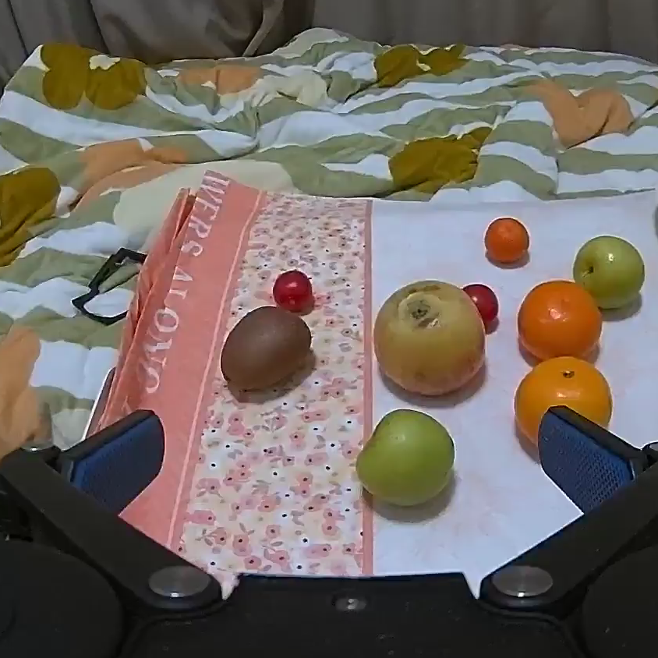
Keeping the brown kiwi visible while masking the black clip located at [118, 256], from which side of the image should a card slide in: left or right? left
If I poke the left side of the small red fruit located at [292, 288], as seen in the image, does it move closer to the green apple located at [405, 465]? yes
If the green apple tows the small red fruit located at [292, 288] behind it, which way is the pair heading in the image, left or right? right
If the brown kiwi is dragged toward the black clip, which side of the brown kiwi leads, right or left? left
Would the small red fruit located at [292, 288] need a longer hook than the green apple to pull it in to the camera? yes
